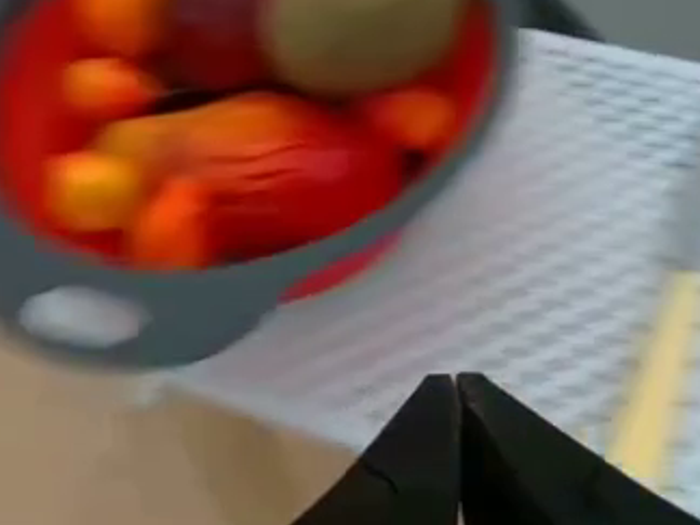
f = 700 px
Give me the depth of the pale-handled knife seen at <662, 366>. No need to be exact. Answer in a sentence.

The scene depth at the pale-handled knife seen at <662, 366> is 0.25 metres.

Which has the larger distance to the camera, the surface at <204, 310> or the surface at <606, 208>? Answer in a sentence.

Checking the surface at <204, 310> against the surface at <606, 208>, the farther from the camera turns out to be the surface at <606, 208>.

What is the depth value of the surface at <688, 439>? No need to be exact. Answer in a sentence.

From the viewpoint of this photo, the surface at <688, 439> is 0.23 metres away.

Is the distance from the camera to the surface at <141, 122> smaller than the distance from the camera to the surface at <72, 374>?

yes

Tell me the distance from the camera to the surface at <411, 305>. No need to be exact. Answer in a sentence.

The range from the camera to the surface at <411, 305> is 0.27 metres.

From this vantage point, how far off is the surface at <39, 39>? No need to be exact. Answer in a sentence.

The estimated depth of the surface at <39, 39> from the camera is 0.28 metres.

